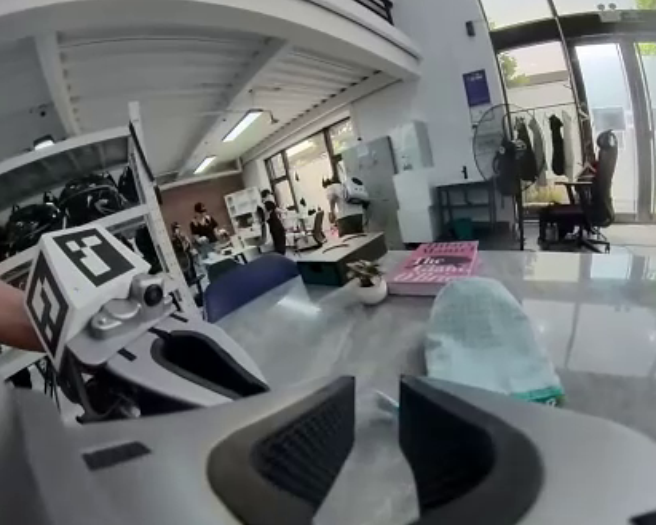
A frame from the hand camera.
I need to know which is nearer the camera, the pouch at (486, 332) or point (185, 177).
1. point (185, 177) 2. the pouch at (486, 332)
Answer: 2
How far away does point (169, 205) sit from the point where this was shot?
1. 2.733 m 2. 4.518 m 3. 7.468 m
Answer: 2
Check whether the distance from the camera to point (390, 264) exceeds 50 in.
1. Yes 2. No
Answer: 2
